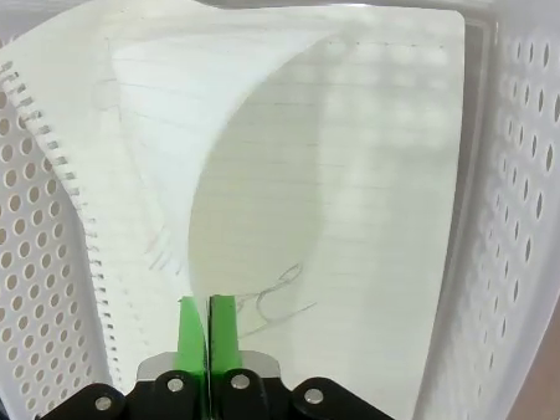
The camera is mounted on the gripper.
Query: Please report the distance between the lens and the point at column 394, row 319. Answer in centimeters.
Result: 18.3 cm
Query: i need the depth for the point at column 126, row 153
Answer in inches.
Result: 7.2 in
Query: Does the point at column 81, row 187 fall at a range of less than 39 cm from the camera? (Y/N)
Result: Y
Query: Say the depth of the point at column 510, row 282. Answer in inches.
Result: 4.3 in
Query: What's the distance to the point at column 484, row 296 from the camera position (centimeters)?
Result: 13.2 cm
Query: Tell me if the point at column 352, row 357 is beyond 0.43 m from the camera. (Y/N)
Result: N
